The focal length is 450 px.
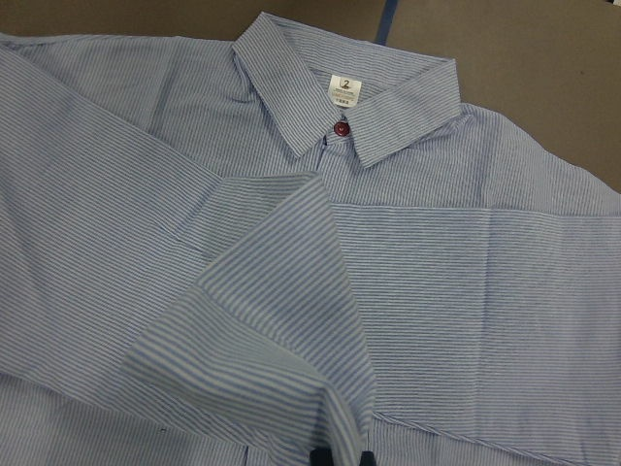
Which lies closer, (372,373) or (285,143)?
(372,373)

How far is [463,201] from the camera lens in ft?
1.224

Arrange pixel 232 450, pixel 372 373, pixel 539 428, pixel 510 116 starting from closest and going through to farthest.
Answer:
pixel 372 373
pixel 232 450
pixel 539 428
pixel 510 116

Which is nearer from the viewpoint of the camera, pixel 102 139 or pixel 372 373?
pixel 372 373

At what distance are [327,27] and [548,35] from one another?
0.202 m

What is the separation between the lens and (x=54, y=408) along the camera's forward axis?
1.020 feet

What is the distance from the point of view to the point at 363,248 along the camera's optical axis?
0.356 meters

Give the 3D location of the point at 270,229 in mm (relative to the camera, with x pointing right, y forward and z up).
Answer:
(-18, 197, 3)

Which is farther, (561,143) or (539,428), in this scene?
(561,143)

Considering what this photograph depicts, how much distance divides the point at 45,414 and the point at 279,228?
23.9cm

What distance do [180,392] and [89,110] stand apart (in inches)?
10.14

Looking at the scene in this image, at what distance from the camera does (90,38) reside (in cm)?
35.2

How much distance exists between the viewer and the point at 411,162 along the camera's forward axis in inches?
14.72

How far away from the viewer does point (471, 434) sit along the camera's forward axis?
0.348 metres

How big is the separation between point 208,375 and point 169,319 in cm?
2.9

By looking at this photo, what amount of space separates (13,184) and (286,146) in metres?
0.205

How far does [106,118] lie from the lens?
34.6 centimetres

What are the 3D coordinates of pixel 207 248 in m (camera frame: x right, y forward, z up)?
(-0.078, 0.338, -0.009)

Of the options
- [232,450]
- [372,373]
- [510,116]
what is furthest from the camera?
[510,116]

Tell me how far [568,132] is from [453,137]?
107mm

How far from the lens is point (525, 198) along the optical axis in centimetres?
38.2

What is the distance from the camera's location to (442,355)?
0.354 metres

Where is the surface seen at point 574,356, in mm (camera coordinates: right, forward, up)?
(215, 367, -99)
